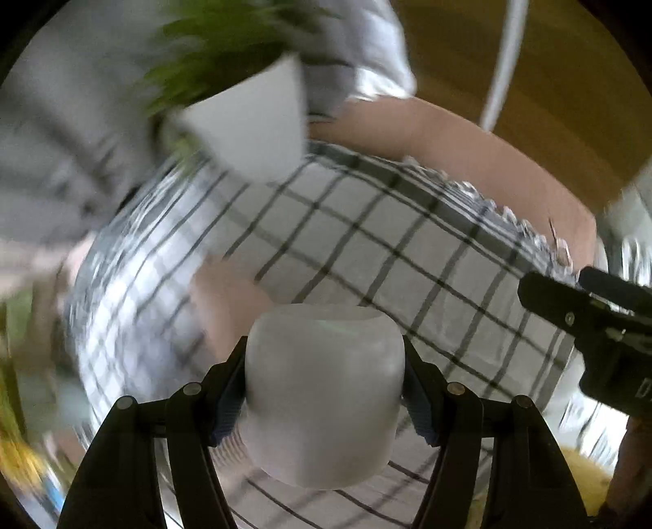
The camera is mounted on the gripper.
What is the distance between point 386,448 and point 473,103, measured point to point in millimetres?
Answer:
about 442 millimeters
Please determine whether point 144,234 is closer to the camera than point 386,448.
Answer:
no
Calculate the distance from point 192,129 to point 476,221. Measure in millimetres.
Answer:
about 320 millimeters
how far past point 192,129 is point 232,169, depth-wise
Measure in millimetres.
Answer:
about 91 millimeters
Need depth of point 149,364 from the camera. Measure in millimetres.
Answer:
about 254 millimeters
Checking: how far is point 473,103 from my camera right now in millimetres?
Answer:
about 271 millimeters
What distance separates point 476,221 from the camera in millimetres?
Answer:
about 243 millimeters
Please estimate how far point 149,364 lies from point 144,234. Measure in millimetres.
Answer:
about 200 millimeters
